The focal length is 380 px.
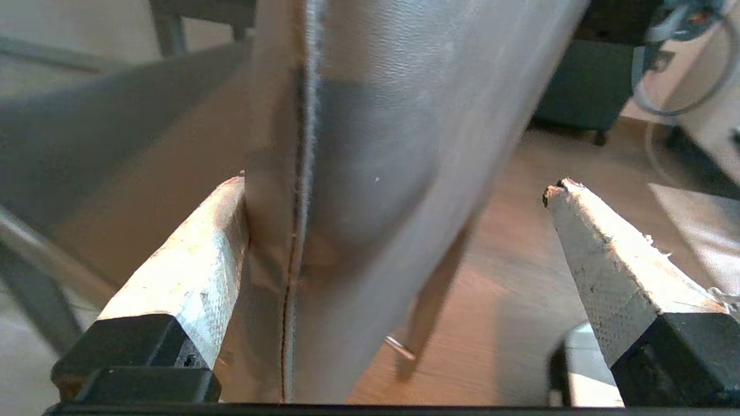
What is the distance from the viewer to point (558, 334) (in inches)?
38.22
